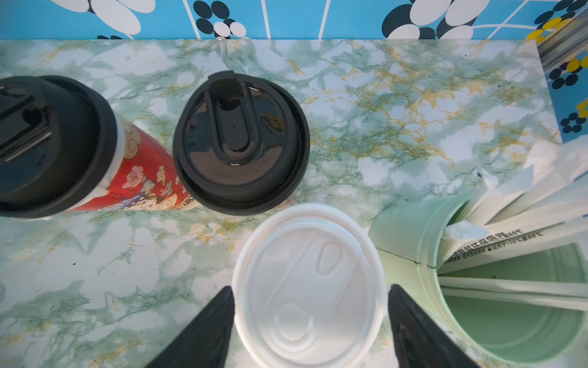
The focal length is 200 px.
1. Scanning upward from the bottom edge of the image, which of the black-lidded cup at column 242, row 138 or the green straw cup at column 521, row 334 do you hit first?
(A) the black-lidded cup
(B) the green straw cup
B
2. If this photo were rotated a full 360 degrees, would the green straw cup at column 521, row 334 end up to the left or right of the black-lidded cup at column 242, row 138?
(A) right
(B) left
A
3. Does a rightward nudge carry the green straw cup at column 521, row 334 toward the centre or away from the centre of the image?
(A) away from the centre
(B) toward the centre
A
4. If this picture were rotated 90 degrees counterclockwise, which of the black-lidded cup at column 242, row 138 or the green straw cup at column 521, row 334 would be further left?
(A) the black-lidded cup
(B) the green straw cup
A
